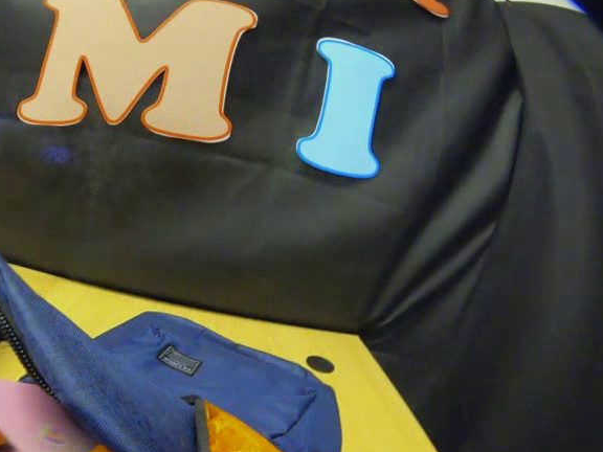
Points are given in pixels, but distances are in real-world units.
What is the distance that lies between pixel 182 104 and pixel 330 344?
0.588 meters

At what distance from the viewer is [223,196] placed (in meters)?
0.578

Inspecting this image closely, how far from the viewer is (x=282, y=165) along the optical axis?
1.946 feet

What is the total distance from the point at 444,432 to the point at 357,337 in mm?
458

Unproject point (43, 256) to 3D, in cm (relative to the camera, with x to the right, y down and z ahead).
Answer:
(-48.9, 5.8, 50.6)

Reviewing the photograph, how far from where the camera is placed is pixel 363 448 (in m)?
0.375

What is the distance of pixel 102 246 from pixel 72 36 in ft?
1.480

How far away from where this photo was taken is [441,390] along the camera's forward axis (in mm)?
795

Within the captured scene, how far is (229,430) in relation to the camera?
0.101m

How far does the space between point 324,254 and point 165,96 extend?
1.434ft

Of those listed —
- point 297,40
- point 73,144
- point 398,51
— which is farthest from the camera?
point 398,51

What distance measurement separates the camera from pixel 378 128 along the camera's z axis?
631mm

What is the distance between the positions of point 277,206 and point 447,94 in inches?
19.40

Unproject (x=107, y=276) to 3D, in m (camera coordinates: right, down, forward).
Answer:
(-0.365, 0.107, 0.555)

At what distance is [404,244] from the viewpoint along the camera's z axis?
0.717m

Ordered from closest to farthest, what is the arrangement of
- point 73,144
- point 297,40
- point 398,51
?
point 73,144 < point 297,40 < point 398,51

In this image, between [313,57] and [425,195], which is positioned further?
[425,195]

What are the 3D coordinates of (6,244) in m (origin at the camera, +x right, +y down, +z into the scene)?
(-0.567, 0.025, 0.474)

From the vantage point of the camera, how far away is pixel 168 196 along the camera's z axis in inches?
21.59

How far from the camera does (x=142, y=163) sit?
51.9cm

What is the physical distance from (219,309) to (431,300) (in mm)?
514

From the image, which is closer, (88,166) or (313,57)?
(88,166)

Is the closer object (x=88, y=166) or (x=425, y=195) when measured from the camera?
(x=88, y=166)
